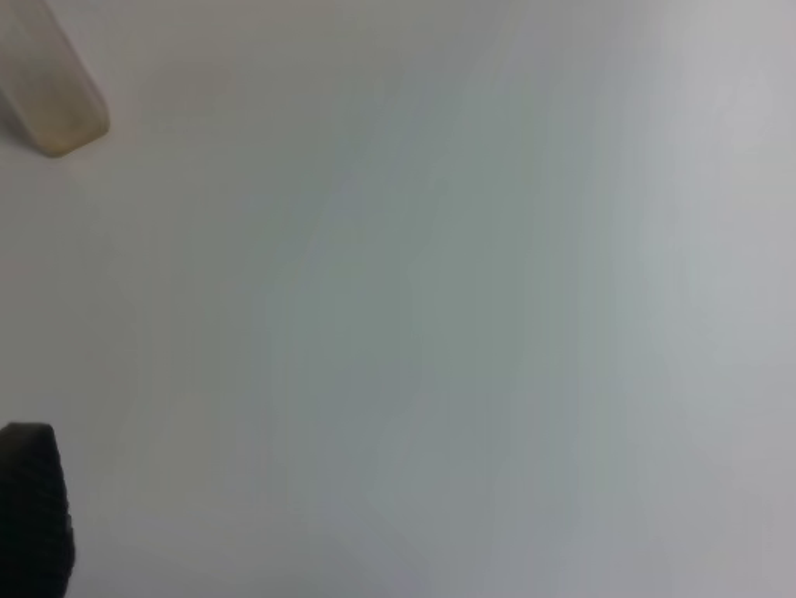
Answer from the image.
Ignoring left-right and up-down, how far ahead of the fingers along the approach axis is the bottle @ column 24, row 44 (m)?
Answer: Approx. 0.400 meters.
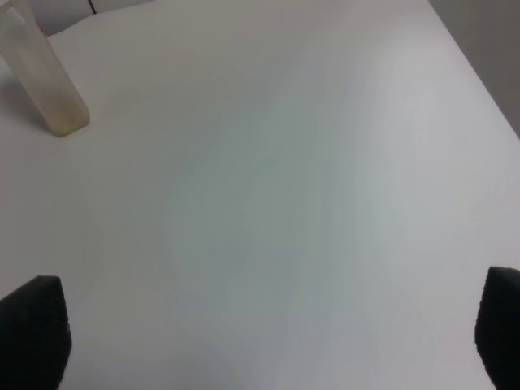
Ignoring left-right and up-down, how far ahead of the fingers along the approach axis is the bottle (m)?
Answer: Approx. 0.400 meters.
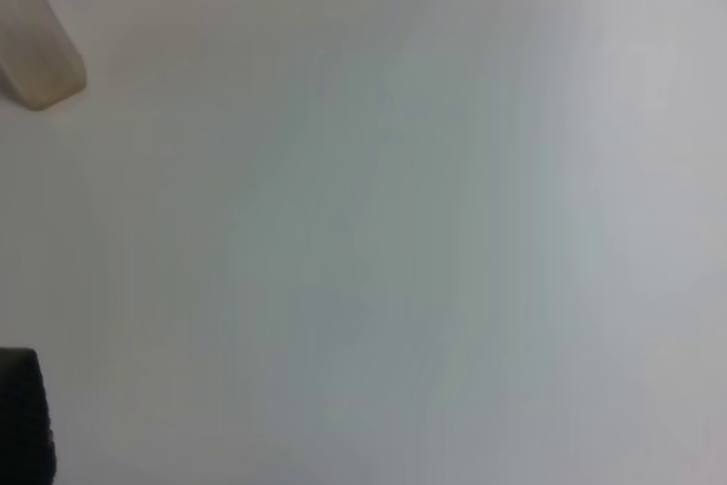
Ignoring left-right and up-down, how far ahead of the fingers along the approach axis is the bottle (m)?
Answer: Approx. 0.400 meters.
